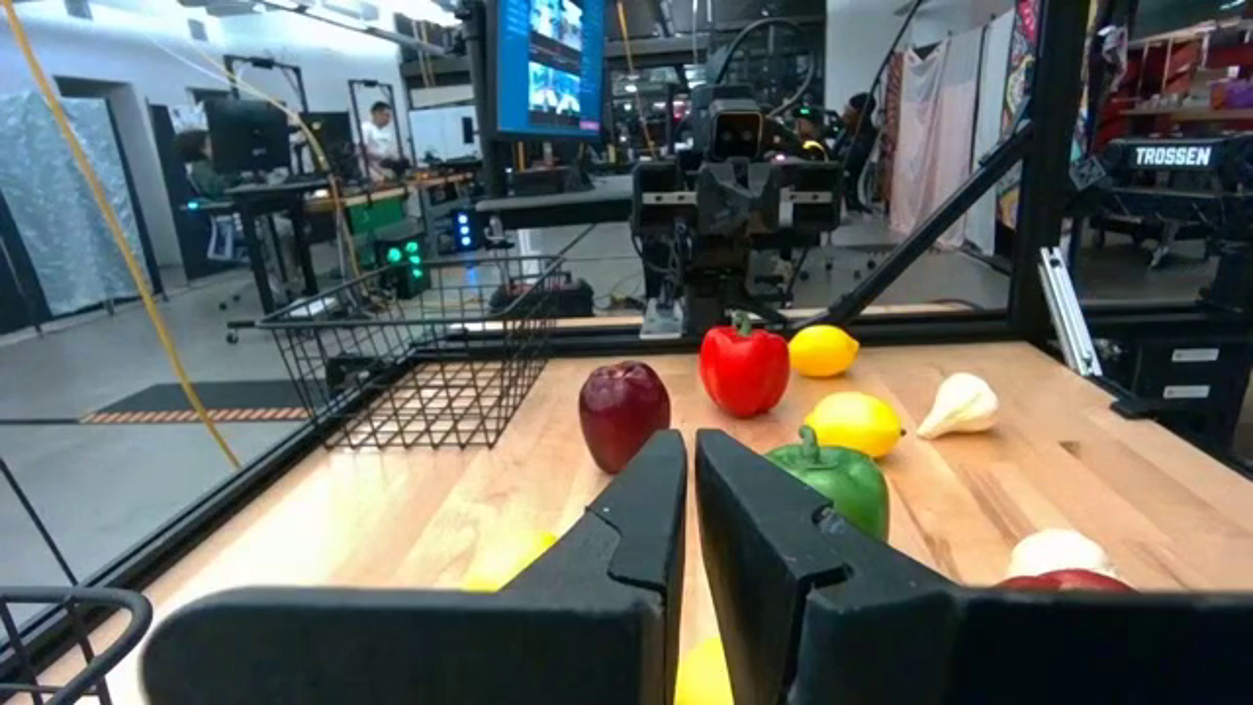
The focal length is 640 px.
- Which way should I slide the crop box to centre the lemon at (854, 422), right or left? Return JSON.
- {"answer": "right"}
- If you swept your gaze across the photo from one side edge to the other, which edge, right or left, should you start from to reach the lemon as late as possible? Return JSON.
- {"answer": "left"}
